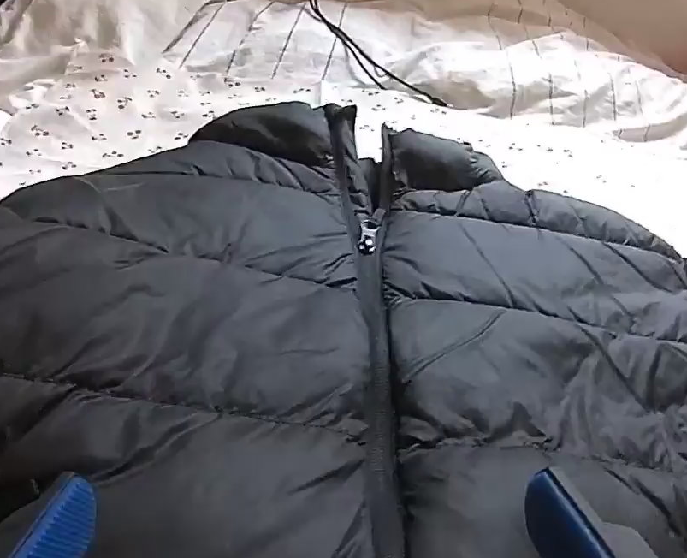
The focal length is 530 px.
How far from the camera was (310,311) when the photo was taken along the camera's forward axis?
251mm

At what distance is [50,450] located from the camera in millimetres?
147

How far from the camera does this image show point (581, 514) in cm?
8.9

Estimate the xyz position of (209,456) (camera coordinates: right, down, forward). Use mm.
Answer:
(-44, 58, 163)

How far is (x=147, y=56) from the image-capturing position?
53.4 cm

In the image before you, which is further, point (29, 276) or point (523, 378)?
point (523, 378)

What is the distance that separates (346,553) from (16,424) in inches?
4.68

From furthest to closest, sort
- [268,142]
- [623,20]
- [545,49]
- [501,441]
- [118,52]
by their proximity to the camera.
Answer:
[623,20] → [545,49] → [118,52] → [268,142] → [501,441]

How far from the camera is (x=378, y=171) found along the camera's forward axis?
15.96 inches

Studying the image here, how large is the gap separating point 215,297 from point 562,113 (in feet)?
1.80

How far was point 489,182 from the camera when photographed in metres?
0.40

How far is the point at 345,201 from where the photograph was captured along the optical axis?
36.3cm

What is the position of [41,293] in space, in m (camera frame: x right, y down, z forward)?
(-0.121, 0.004, 0.188)

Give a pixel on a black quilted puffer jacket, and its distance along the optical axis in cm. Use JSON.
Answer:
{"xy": [272, 313], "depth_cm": 23.9}

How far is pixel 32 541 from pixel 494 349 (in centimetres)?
22.3

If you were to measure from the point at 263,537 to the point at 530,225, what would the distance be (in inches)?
11.95

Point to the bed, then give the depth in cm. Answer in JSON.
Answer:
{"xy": [606, 117], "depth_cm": 61.8}

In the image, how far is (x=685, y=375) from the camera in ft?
0.88

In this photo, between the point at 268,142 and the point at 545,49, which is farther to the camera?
the point at 545,49

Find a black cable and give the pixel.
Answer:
(332, 23)
